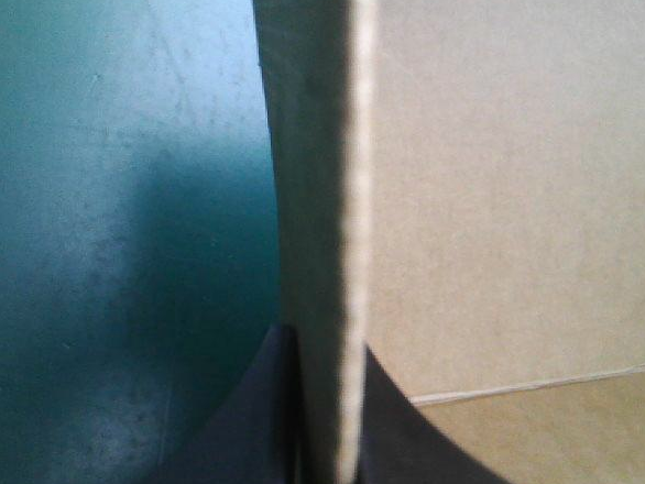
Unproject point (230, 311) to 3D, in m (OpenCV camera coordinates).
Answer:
(-0.044, 0.034, 0.262)

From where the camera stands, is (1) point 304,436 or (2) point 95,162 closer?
(1) point 304,436

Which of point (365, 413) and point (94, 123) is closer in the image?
point (365, 413)

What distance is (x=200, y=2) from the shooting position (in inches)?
10.56

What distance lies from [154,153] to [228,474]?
0.693 ft

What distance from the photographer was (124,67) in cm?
25.2

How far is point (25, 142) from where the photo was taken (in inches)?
9.20

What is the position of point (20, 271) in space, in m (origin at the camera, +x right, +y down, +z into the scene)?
(-0.127, 0.012, 0.228)

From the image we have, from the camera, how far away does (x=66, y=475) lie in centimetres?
23.0

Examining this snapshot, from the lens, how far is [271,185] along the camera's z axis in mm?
275

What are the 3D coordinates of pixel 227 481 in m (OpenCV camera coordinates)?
(-0.011, 0.028, 0.065)

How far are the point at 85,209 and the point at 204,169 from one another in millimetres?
56

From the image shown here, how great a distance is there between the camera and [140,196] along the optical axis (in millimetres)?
250

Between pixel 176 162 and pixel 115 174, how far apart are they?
28 millimetres

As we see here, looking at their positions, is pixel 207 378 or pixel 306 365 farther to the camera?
pixel 207 378

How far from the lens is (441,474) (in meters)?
0.067

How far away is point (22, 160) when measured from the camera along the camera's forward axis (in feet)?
0.763

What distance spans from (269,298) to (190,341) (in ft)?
0.139

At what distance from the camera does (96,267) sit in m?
0.241

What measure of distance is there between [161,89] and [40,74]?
0.051 meters

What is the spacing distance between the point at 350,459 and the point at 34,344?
19.5 cm
